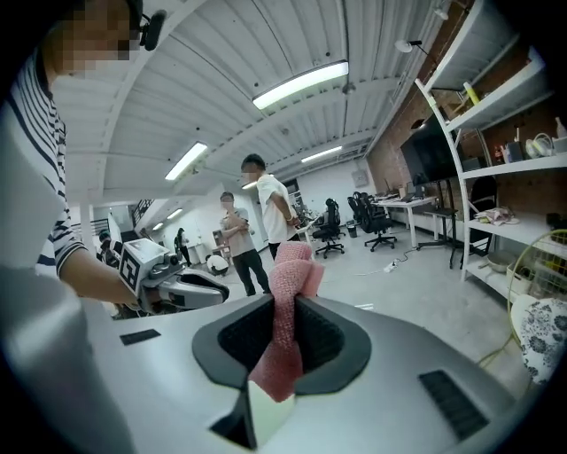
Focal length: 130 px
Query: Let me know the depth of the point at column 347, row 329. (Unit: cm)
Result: Approximately 5.5 cm.
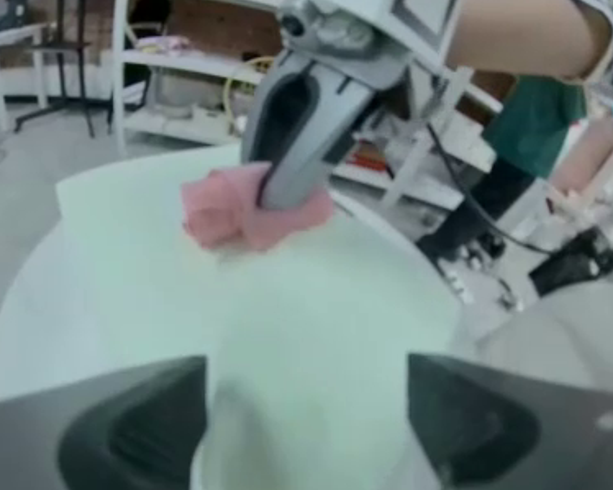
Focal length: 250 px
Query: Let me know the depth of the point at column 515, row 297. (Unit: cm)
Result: Approximately 143.2 cm.
